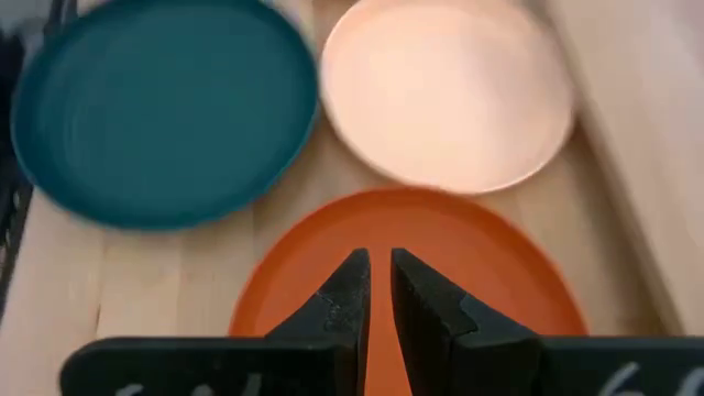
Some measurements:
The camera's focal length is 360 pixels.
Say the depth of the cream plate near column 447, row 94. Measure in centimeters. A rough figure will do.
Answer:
26 cm.
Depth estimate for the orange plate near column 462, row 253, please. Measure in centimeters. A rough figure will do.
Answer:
22 cm.
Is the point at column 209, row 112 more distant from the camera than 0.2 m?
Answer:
Yes.
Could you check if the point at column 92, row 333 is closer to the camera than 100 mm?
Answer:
No.
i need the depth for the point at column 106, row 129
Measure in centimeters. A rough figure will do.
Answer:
24 cm.
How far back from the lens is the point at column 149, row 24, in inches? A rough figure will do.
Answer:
10 in.
